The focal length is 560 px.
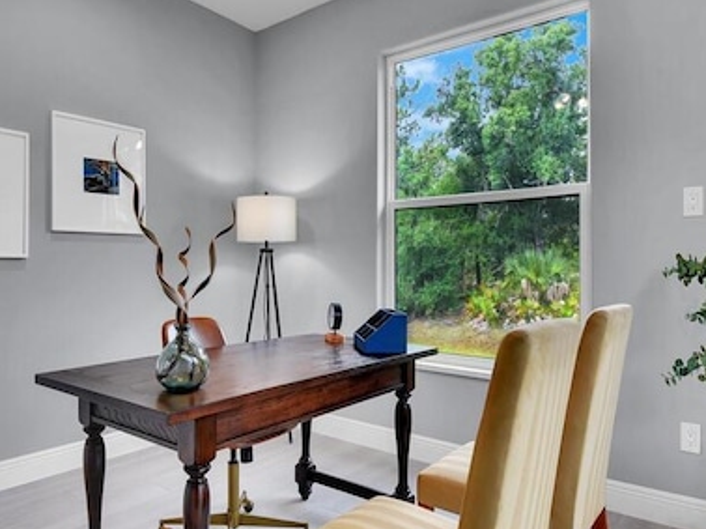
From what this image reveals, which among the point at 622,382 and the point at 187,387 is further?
the point at 622,382

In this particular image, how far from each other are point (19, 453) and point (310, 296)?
6.33 ft

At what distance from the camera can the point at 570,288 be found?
287 cm

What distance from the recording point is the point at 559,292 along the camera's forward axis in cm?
291

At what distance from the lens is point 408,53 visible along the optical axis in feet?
11.4

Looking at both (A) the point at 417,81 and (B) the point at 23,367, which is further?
(A) the point at 417,81

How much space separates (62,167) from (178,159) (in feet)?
2.63

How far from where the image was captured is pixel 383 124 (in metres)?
3.54

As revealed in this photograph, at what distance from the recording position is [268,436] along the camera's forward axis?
5.46 feet

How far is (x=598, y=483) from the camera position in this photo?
5.91 ft

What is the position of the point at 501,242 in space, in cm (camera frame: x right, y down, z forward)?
(77, -12, 310)

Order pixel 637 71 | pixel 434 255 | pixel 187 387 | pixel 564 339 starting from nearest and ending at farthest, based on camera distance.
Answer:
pixel 564 339 → pixel 187 387 → pixel 637 71 → pixel 434 255

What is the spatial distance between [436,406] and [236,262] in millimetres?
1690

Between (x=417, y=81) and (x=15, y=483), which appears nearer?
(x=15, y=483)

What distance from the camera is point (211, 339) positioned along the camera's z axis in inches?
97.8

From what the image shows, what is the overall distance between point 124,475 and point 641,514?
246 centimetres

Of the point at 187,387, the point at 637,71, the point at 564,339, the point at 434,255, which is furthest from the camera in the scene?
the point at 434,255

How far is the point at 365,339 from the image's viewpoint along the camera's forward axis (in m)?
2.24

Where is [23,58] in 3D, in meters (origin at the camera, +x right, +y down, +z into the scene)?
(-1.72, -1.07, 2.74)

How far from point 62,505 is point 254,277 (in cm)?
197

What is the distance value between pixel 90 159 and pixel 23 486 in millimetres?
1753

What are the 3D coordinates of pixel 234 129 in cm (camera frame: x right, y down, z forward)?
(-87, -97, 395)

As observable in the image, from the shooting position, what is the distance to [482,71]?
10.5ft
